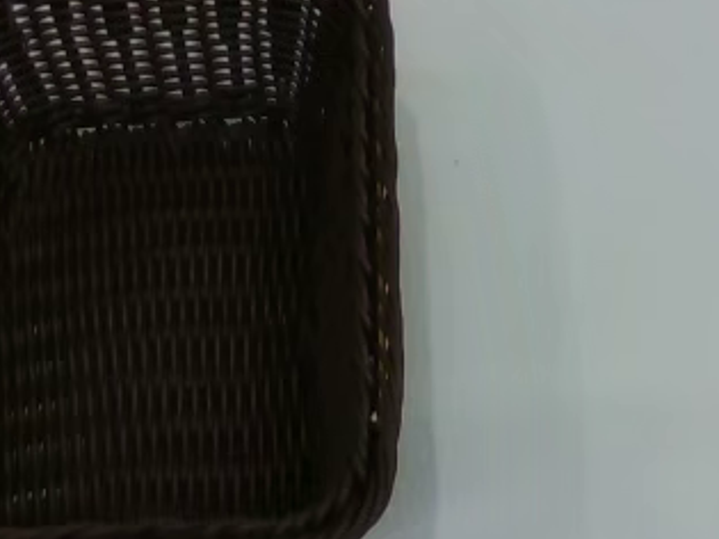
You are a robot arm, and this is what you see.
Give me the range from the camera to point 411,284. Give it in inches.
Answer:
Around 23.9 inches
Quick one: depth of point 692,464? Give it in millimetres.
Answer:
Around 538 millimetres
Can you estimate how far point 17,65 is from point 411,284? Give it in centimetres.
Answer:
Around 22.3 centimetres
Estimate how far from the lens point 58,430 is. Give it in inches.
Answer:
Around 22.7 inches
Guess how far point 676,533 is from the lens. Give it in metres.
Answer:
Around 0.520 metres
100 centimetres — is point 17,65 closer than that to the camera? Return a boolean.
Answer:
True
